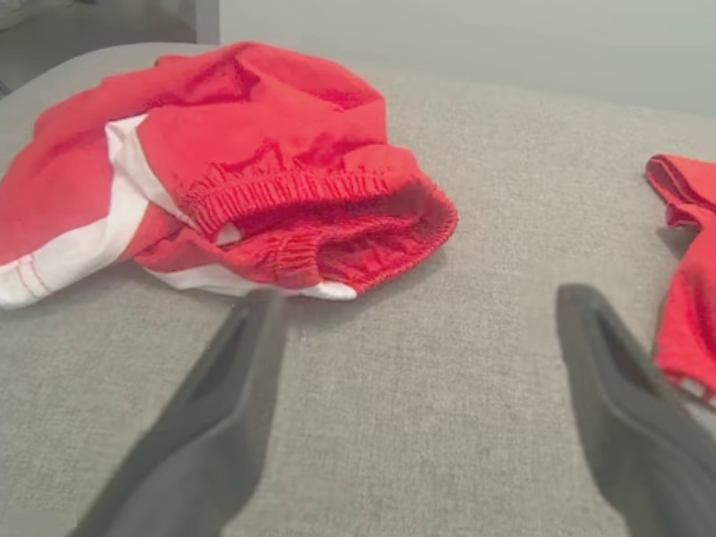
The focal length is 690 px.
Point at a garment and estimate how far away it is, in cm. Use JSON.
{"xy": [213, 173], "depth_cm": 26.9}
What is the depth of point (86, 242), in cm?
26.1
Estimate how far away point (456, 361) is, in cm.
26.0
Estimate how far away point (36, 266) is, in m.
0.254
